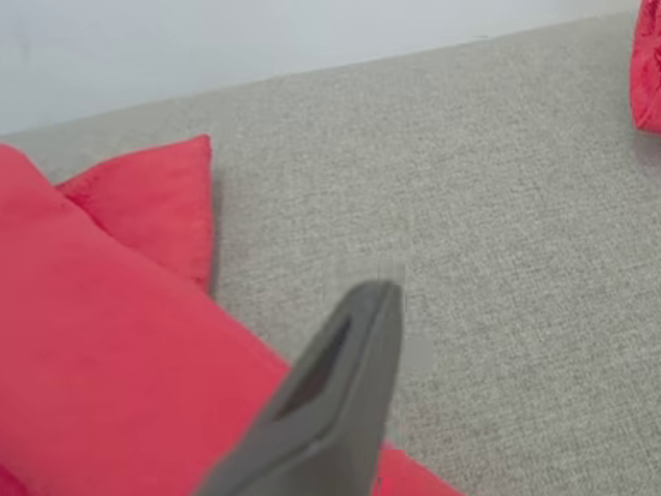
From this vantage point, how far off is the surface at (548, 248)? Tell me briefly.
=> Somewhere near 26.2 centimeters.
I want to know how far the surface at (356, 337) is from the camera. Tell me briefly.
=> Roughly 10.1 centimeters.
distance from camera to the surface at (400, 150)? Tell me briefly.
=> Close to 33.8 centimeters.
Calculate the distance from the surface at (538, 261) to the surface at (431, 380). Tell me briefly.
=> Estimated: 5.6 centimeters.
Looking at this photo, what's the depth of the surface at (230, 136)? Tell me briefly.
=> Looks like 38.8 centimeters.
